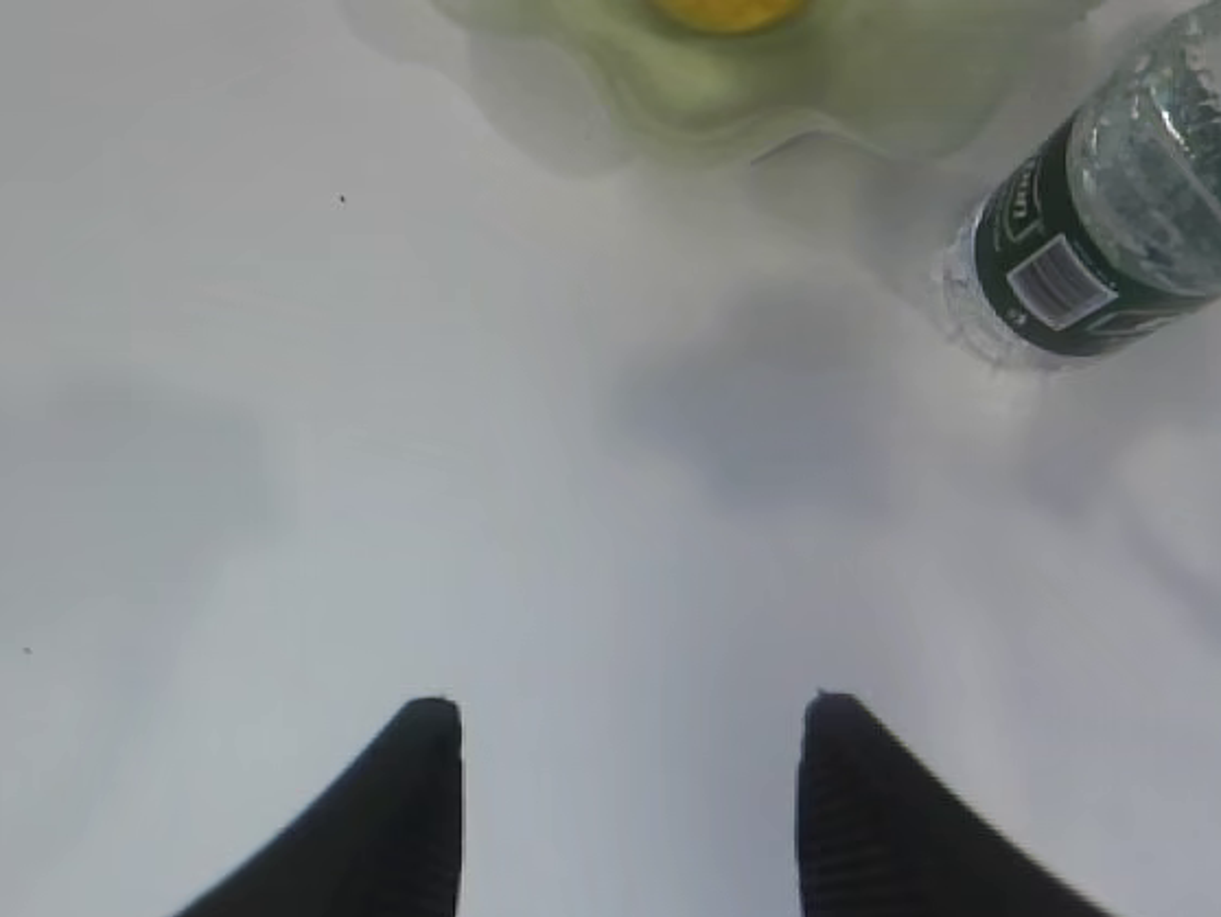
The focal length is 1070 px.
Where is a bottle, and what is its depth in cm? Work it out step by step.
Pixel: (1167, 195)
Endpoints: (1093, 96), (1203, 306)
Span in pixels = √((1203 - 1093)² + (306 - 96)²) = 237 px
Actual span ≈ 5.7 cm
Distance = focal length × actual span / span in pixels = 1070 × 5.7 / 237 = 25.7 cm
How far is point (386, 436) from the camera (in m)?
0.321
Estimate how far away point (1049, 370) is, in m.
0.341
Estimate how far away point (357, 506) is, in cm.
31.7
